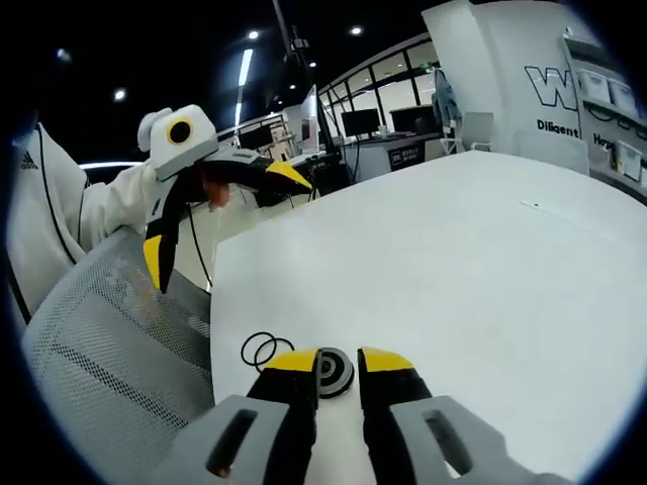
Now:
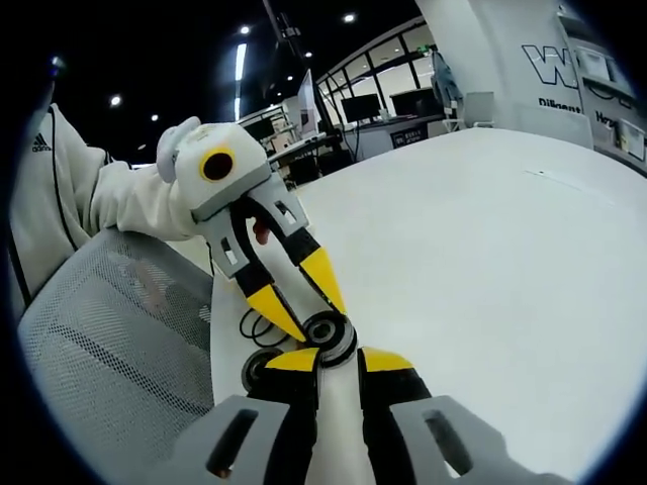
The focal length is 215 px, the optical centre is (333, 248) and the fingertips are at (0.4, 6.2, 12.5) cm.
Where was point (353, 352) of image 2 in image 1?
[352, 381]
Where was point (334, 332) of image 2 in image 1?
[334, 369]
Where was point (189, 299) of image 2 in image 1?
[187, 318]
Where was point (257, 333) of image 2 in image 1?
[259, 361]
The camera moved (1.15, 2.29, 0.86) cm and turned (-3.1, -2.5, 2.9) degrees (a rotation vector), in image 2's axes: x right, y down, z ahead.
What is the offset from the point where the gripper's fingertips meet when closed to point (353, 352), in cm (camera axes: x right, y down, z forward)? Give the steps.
Match in image 1: (352, 381)
Lens distortion: too large to triangulate
Depth ≈ 13.7 cm
Right of the camera ≈ 1.4 cm
Down from the camera ≈ 7.3 cm
From the fingertips = (right, down, depth) − fingertips = (1.4, 7.3, 13.7) − (0.4, 6.2, 12.5) = (1.0, 1.1, 1.2) cm
Would the fingertips close on that exact spot? maybe
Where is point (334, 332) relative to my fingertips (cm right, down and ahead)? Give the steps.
Match in image 1: (334, 369)
Lens distortion: too large to triangulate
Depth ≈ 13.6 cm
Right of the camera ≈ 0.1 cm
Down from the camera ≈ 5.6 cm
From the fingertips = (right, down, depth) − fingertips = (0.1, 5.6, 13.6) − (0.4, 6.2, 12.5) = (-0.3, -0.6, 1.1) cm
Would the fingertips close on that exact spot? maybe
